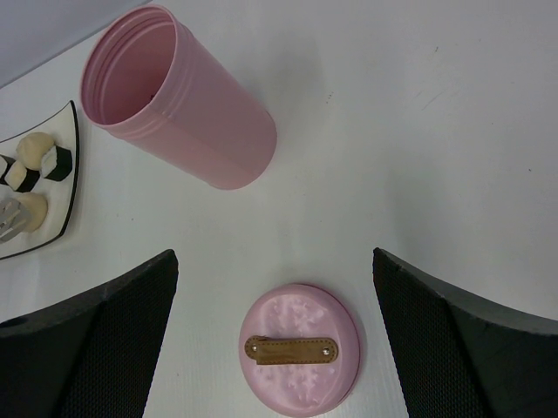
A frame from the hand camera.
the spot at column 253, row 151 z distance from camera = 0.33 m
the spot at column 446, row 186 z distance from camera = 0.28 m
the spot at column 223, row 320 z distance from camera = 0.34 m
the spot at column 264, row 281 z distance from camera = 0.33 m
